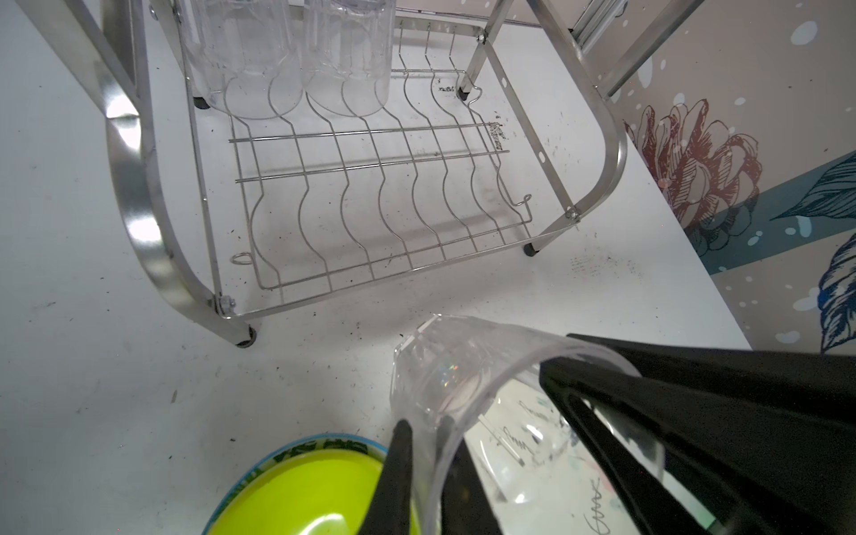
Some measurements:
**Question:** For a straight-on approach to the rack near (408,177), what lateral and vertical repositioning does the gripper need first?
**Answer:** 16 mm to the left, 12 mm up.

**Question:** Along the gripper's forward direction, how far do the fingertips have left to the rack near (408,177)?
[a] 198 mm
[b] 291 mm
**Answer:** b

